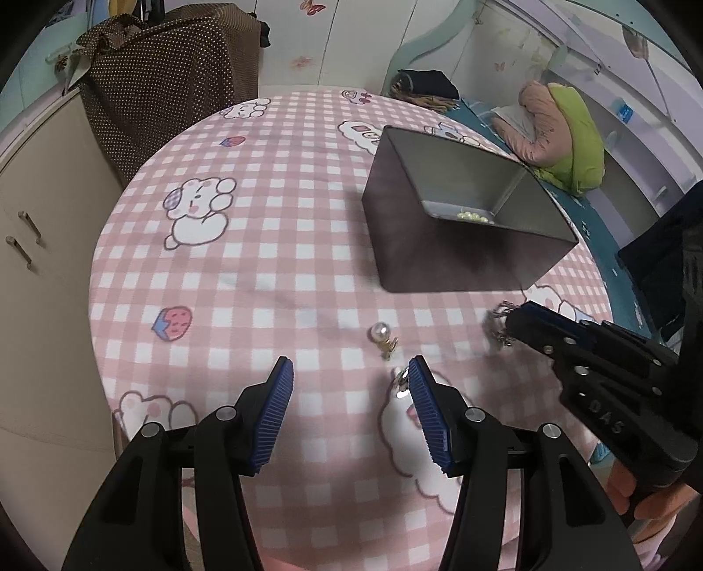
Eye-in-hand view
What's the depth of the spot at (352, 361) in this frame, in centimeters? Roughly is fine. Approx. 15 cm.
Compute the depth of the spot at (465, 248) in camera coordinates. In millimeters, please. Approx. 140 mm.
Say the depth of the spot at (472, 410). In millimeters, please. Approx. 77 mm.
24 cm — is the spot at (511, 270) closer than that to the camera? Yep.
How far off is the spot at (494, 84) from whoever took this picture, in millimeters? Approx. 1242 mm.
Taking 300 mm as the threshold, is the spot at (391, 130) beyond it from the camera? Nope.
